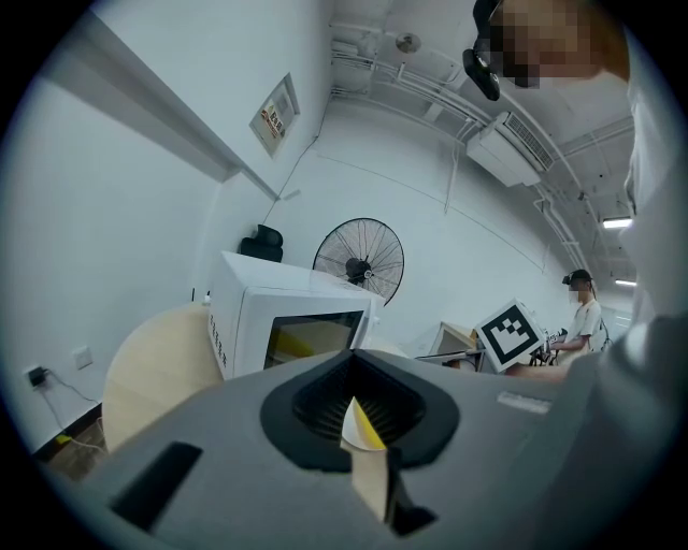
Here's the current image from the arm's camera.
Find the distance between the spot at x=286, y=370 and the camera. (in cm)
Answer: ~8 centimetres
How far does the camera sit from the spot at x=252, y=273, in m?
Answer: ~0.28 metres
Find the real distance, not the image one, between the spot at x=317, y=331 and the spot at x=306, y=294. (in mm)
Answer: ~98 millimetres
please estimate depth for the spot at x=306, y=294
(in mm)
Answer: ~273 millimetres
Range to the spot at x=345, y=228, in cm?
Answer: ~106 centimetres
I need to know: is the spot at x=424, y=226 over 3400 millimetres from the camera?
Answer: No
